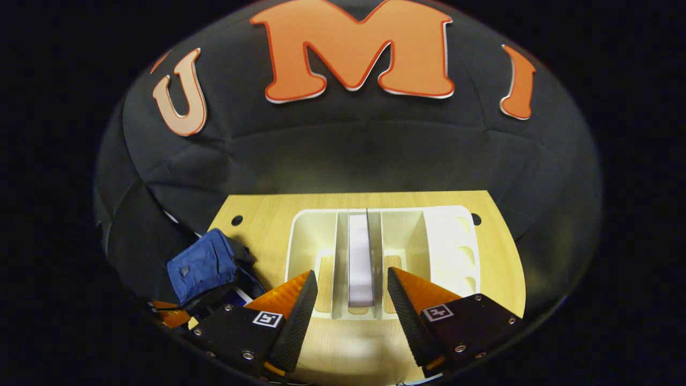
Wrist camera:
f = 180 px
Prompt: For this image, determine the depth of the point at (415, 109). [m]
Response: 0.269 metres

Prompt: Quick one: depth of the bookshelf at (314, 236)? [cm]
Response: 37.4 centimetres

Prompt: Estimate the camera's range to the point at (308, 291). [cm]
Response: 11.1 centimetres

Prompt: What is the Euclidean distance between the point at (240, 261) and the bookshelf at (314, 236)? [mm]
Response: 218 millimetres

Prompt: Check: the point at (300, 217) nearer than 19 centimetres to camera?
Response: no

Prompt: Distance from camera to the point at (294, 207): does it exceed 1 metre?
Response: no

